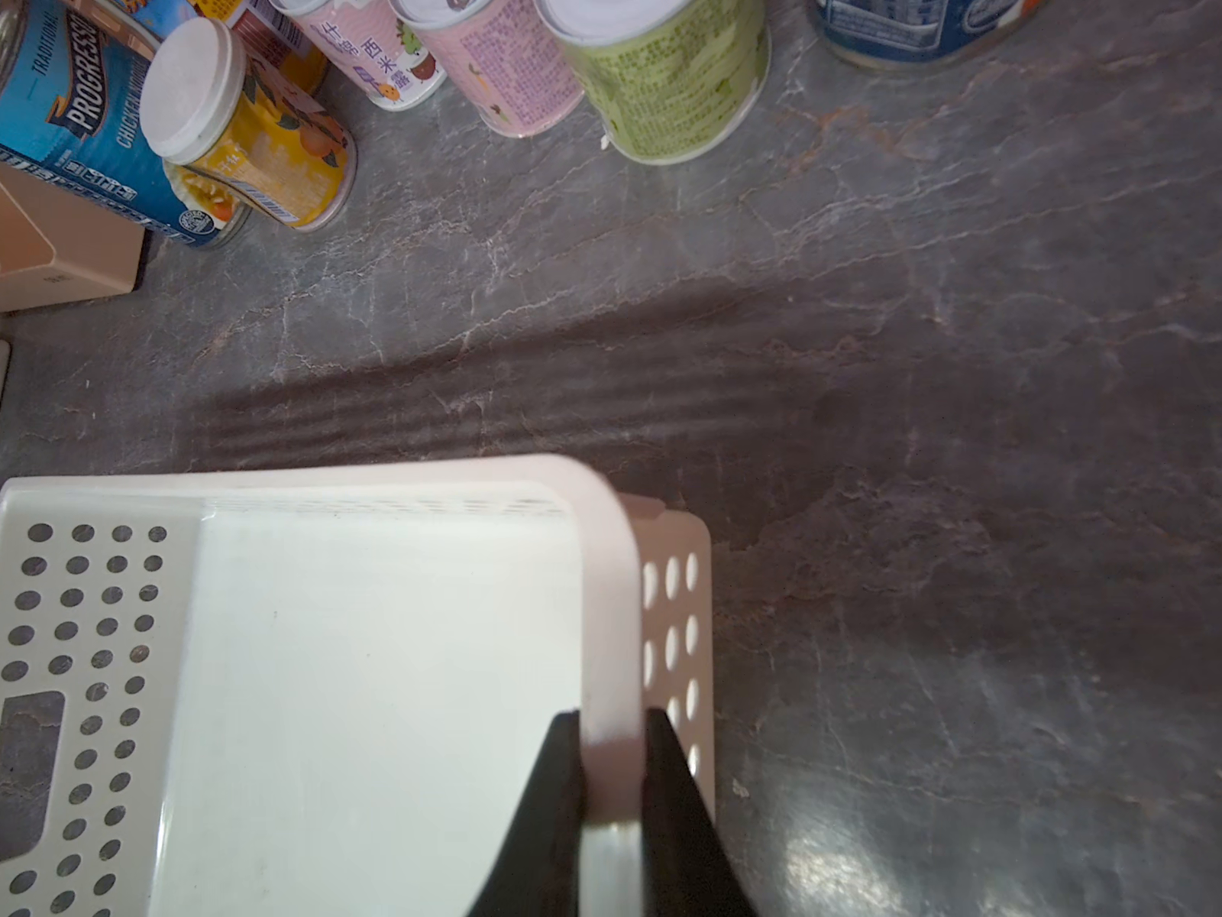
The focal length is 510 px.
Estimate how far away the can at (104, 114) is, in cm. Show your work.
Actual size: about 7.7 cm
Edge pixels: (71, 190), (133, 52)
Apparent size = sqrt((133 - 71)^2 + (190 - 52)^2) = 151 px
Distance from the camera = focal length * actual size / apparent size = 510 * 7.7 / 151 = 26.0 cm
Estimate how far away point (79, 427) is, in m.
0.38
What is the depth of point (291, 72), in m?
0.31
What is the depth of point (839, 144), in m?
0.19
